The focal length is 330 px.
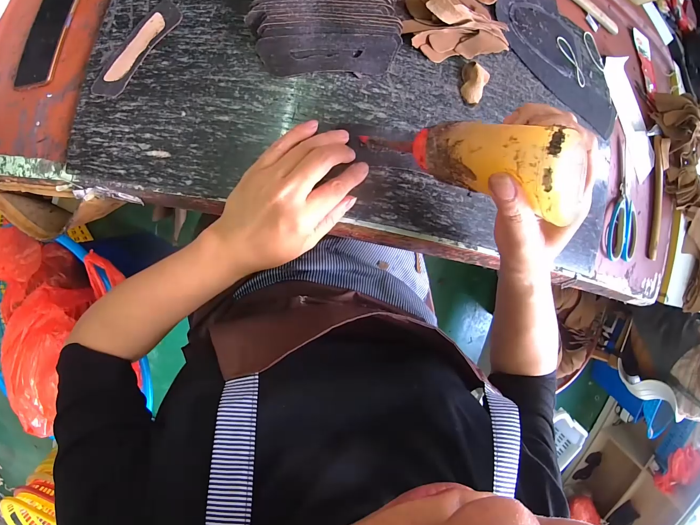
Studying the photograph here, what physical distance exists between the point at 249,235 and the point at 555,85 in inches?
15.56

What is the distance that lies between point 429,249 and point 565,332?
893 mm

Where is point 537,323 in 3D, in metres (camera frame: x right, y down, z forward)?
(0.175, 0.055, 0.264)

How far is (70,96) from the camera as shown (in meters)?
0.226

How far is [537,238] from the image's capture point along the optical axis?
17.9 centimetres

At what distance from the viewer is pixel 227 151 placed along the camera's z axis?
26.3cm

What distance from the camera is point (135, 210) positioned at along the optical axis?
95.9 centimetres

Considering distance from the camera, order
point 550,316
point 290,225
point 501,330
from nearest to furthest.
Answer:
point 290,225 → point 550,316 → point 501,330

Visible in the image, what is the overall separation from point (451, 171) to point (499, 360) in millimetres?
248

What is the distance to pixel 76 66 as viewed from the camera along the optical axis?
21.9 centimetres

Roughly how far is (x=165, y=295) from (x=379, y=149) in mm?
226

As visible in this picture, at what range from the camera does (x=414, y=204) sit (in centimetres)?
30.3

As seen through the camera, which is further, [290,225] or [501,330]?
[501,330]

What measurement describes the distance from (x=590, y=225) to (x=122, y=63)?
0.580 metres

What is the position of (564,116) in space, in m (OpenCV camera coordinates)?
(0.128, -0.082, 0.147)

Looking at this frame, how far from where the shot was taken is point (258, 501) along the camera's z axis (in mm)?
138

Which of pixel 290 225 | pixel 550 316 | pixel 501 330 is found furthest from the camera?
pixel 501 330

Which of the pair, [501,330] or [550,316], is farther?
[501,330]

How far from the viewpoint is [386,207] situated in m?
0.298

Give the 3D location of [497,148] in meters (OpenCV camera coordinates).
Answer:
(0.077, -0.057, 0.149)

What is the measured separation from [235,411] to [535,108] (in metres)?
0.261

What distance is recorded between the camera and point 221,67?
0.805 feet
